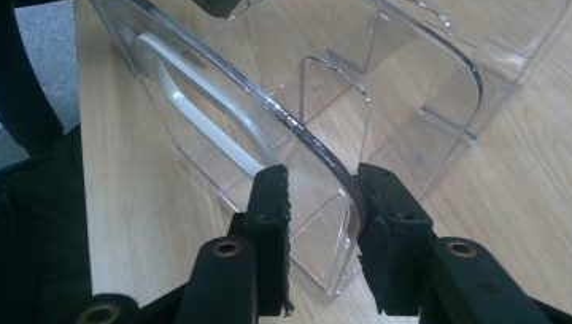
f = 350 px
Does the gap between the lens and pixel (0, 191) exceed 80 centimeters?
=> No.
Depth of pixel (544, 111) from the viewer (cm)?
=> 26.5 centimeters or so.
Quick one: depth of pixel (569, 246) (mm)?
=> Somewhere near 209 millimeters.
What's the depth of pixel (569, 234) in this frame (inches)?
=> 8.4 inches from the camera.
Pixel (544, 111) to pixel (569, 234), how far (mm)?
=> The distance is about 101 millimeters.
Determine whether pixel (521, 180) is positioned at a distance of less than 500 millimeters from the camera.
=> Yes.
